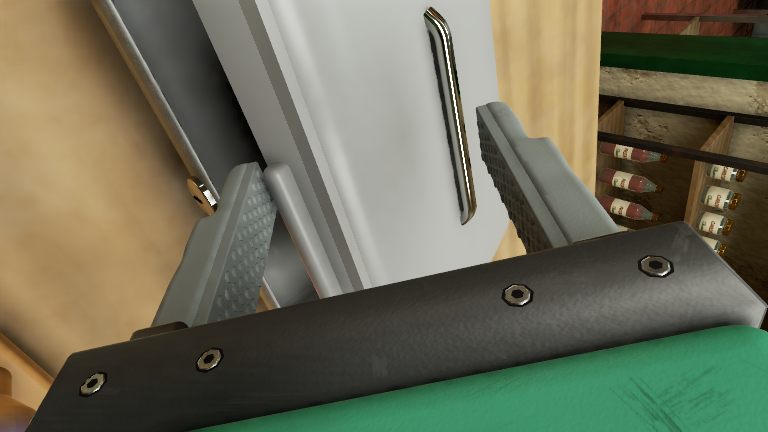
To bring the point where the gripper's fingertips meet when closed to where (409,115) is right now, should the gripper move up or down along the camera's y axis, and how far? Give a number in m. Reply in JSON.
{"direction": "up", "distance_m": 0.020}

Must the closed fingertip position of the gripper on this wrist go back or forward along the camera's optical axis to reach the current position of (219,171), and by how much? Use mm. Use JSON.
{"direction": "forward", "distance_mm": 95}

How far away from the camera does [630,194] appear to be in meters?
2.263

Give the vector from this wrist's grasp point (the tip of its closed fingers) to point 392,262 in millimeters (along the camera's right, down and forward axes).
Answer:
(8, 39, 26)

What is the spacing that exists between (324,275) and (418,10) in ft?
0.359

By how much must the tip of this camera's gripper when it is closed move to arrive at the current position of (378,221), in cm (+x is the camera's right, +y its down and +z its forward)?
(0.2, 2.2, 1.3)

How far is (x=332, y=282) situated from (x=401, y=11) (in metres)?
0.106

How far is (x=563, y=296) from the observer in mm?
70

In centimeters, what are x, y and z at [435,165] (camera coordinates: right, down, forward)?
(2.3, -2.3, 21.2)

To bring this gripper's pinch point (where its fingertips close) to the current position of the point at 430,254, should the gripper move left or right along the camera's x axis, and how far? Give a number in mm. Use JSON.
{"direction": "right", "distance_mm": 26}

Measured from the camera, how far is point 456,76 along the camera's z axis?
20.0cm

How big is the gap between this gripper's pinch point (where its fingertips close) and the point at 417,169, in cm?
3.9

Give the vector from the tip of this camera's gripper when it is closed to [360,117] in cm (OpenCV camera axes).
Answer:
(-0.3, -1.3, -0.6)

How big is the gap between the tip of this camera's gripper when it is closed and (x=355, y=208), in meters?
0.018

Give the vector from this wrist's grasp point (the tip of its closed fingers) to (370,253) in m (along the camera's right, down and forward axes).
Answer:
(-0.001, 0.034, 0.015)

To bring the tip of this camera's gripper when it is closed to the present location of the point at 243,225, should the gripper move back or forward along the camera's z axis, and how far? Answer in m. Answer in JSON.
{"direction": "back", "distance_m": 0.027}

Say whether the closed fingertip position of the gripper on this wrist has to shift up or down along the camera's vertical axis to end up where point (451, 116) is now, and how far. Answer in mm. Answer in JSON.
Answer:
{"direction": "up", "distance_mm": 24}

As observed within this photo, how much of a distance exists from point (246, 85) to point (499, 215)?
0.205 meters

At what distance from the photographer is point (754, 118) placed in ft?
5.508

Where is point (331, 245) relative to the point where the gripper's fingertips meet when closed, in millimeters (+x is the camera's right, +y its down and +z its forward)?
(-15, 31, 13)
